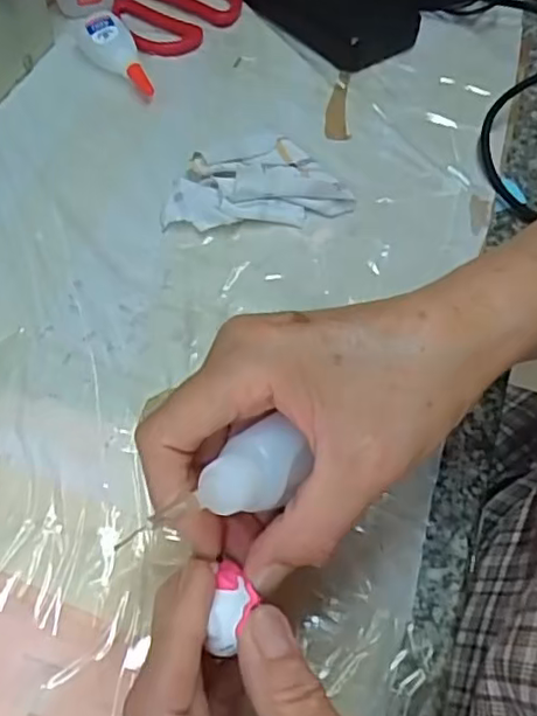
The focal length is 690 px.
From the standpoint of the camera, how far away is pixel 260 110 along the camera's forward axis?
1.475 ft

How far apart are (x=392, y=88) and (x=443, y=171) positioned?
0.092 meters

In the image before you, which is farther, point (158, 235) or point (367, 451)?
point (158, 235)

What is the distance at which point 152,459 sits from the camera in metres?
0.216

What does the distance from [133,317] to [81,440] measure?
7.5cm

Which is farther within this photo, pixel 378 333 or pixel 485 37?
pixel 485 37

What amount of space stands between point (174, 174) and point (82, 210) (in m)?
0.061

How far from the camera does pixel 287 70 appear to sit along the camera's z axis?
48.4 cm

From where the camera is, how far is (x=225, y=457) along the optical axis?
0.211m

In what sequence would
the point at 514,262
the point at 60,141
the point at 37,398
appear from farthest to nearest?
the point at 60,141, the point at 37,398, the point at 514,262

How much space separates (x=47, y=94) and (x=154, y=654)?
404 mm

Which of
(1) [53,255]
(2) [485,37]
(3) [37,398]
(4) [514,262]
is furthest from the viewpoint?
(2) [485,37]

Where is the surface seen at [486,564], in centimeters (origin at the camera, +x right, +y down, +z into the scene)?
(9.6, 9.1, 31.5)

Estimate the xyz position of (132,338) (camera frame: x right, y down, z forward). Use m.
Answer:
(-0.071, -0.011, 0.354)

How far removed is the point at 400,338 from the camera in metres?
0.223

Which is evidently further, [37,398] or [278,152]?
[278,152]

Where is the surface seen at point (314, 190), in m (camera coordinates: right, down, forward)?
(0.027, -0.099, 0.404)

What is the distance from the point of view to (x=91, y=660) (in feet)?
0.885

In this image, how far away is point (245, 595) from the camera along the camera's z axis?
0.223m

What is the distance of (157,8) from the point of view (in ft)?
1.717

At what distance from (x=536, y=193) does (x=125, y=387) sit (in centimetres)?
29.1

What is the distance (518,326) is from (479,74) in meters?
0.334

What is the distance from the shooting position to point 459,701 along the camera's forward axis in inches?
11.26
